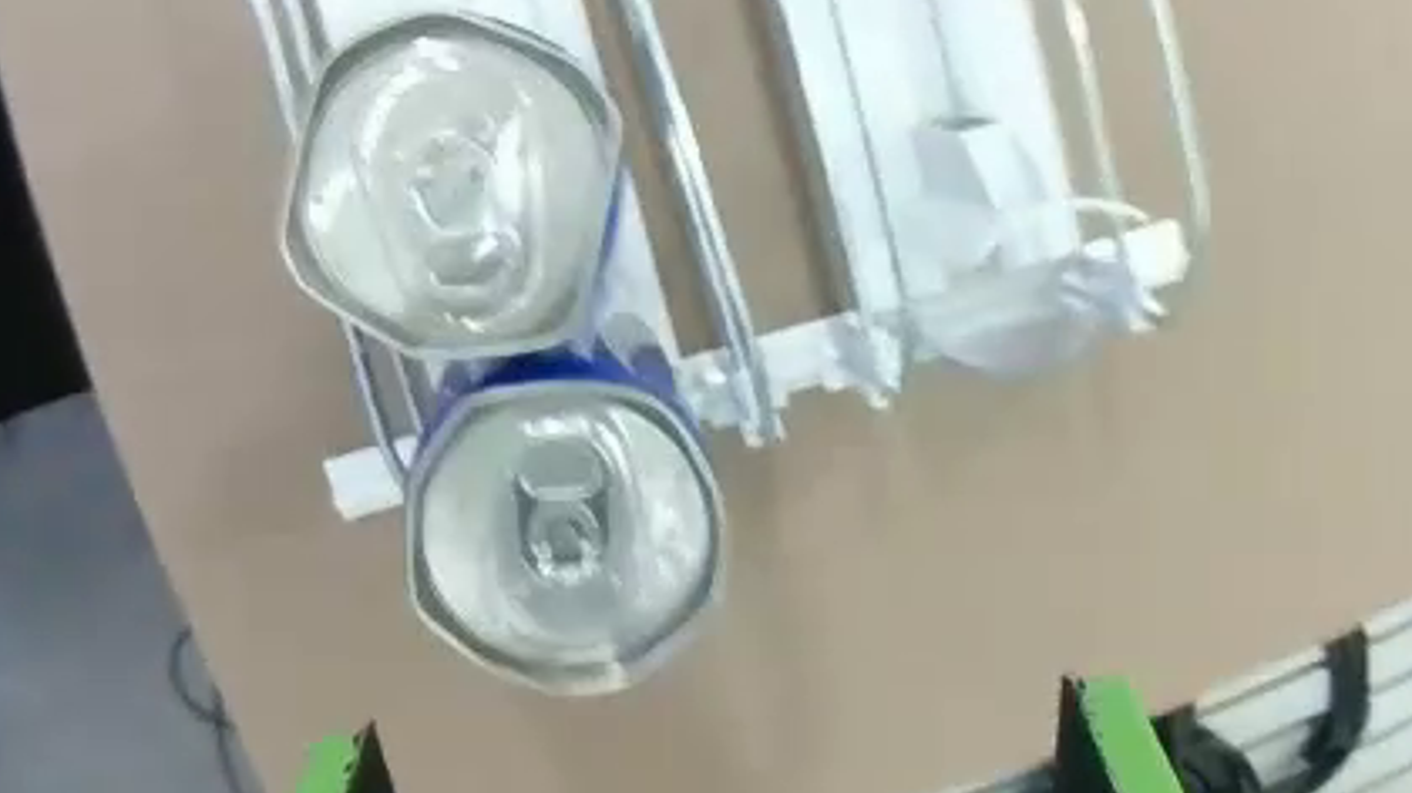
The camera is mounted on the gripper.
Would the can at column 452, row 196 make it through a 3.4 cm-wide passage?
no
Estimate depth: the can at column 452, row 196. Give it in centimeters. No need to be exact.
17 cm
